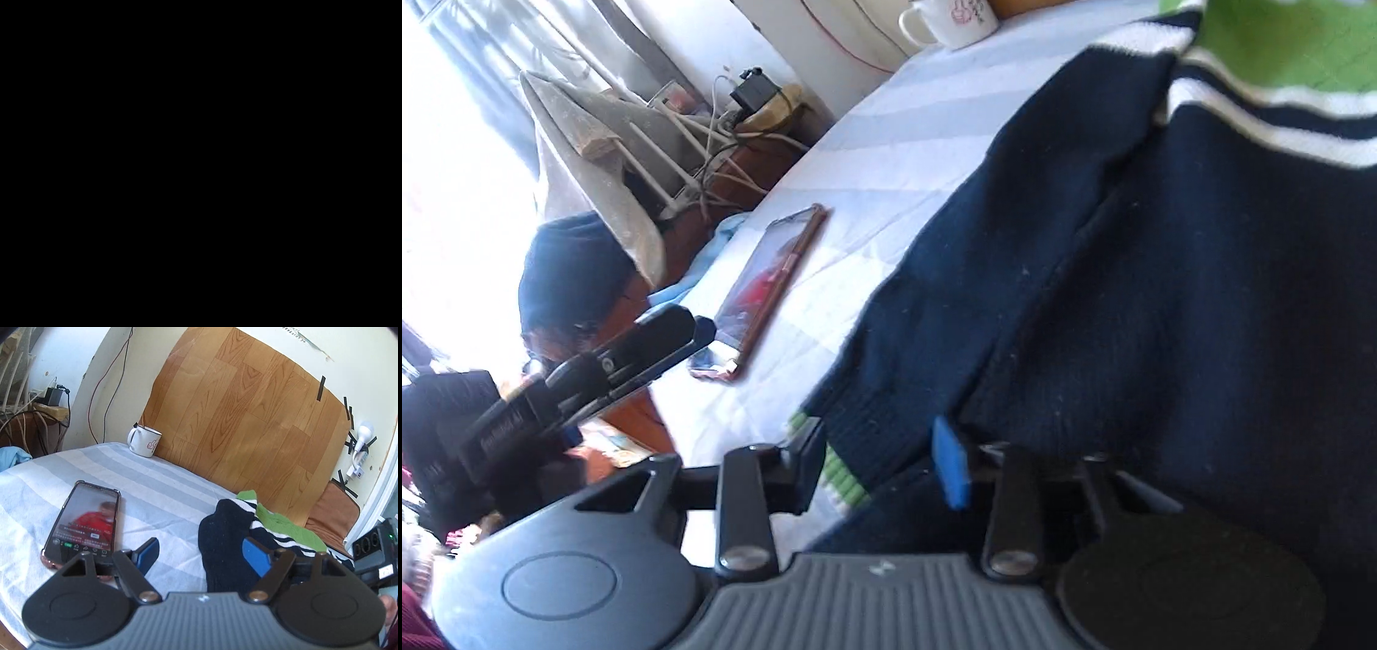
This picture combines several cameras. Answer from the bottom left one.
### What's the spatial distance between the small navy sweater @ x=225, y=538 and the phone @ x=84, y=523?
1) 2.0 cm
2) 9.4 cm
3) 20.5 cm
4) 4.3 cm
3) 20.5 cm

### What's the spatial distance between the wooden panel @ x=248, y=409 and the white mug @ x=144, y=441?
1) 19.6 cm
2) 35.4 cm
2) 35.4 cm

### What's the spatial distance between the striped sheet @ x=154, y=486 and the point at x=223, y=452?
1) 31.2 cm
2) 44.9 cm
1) 31.2 cm

